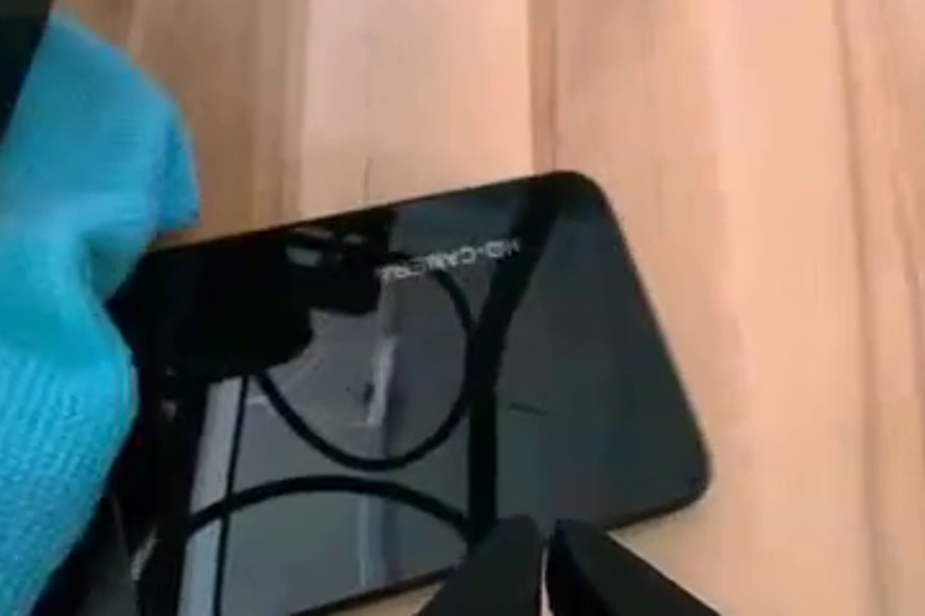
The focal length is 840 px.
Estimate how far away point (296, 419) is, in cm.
15.7
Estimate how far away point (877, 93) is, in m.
0.20
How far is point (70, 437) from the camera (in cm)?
12.1
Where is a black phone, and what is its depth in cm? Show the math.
Location: (409, 383)
Opposite edges: (223, 238), (343, 607)
Size in pixels = √((343 − 223)² + (607 − 238)²) = 388 px
Physical size ≈ 7.7 cm
Distance = focal length × physical size / size in pixels = 840 × 7.7 / 388 = 16.7 cm
